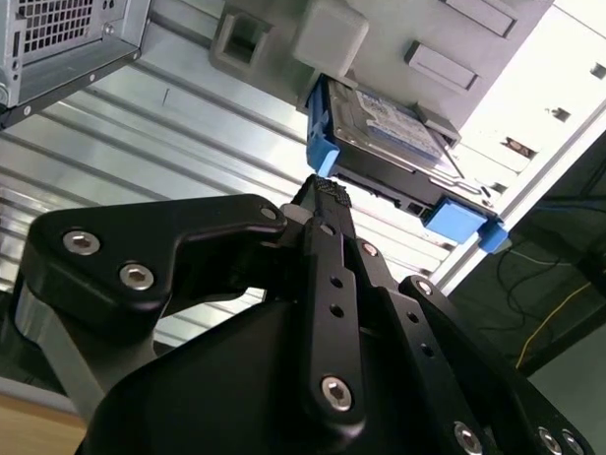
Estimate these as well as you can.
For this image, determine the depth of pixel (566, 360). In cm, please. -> 168.2 cm
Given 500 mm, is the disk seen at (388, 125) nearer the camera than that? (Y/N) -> Y
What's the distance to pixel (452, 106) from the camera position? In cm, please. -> 32.5 cm
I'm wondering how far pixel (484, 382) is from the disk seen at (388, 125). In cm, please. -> 18.3 cm
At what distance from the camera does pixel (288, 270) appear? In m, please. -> 0.108 m
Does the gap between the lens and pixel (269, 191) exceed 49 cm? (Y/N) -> N
